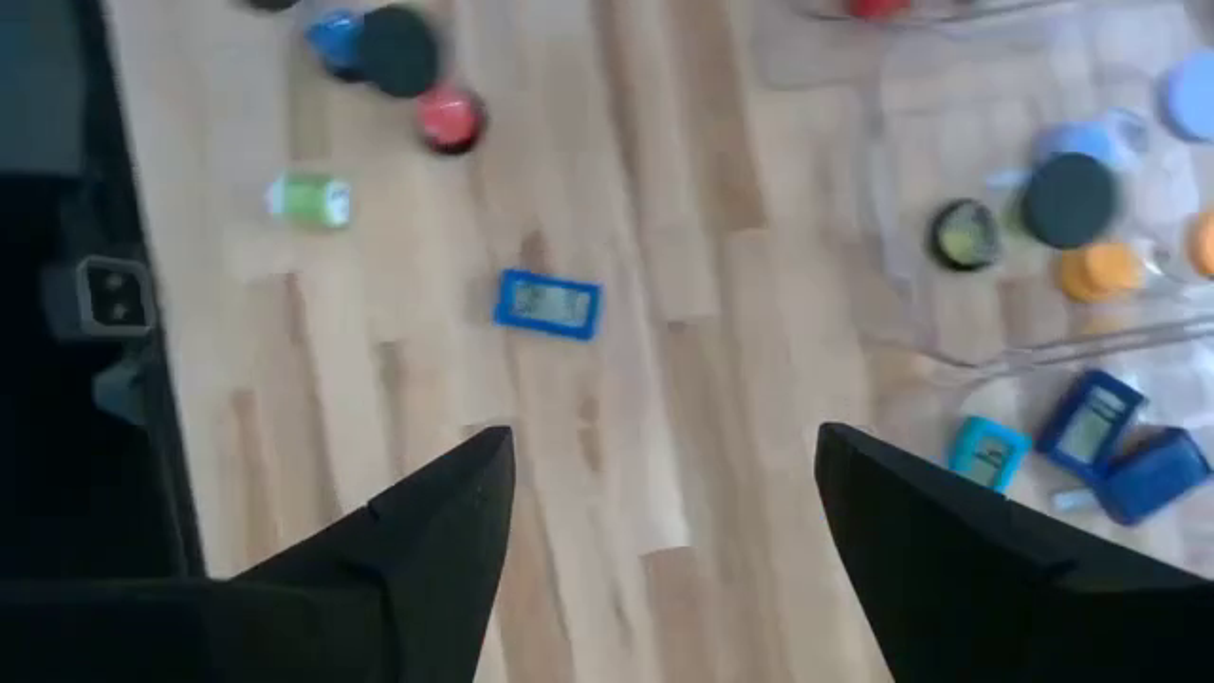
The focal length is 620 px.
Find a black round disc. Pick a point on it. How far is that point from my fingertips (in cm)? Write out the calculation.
Where the fingertips would meet: pixel (678, 445), depth: about 10.9 cm
Black round disc: pixel (399, 40), depth: about 29.8 cm
Forward = object depth - fingertip depth = 29.8 - 10.9 = 18.9 cm
Right of the fingertips: about -11.8 cm
Down from the fingertips: about -16.5 cm
Total distance = sqrt(forward^2 + right^2 + down^2) = sqrt(18.9^2 + (-11.8)^2 + (-16.5)^2) = 27.7 cm
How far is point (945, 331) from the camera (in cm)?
39.4
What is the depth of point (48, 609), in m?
0.034
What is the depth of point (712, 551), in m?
0.396
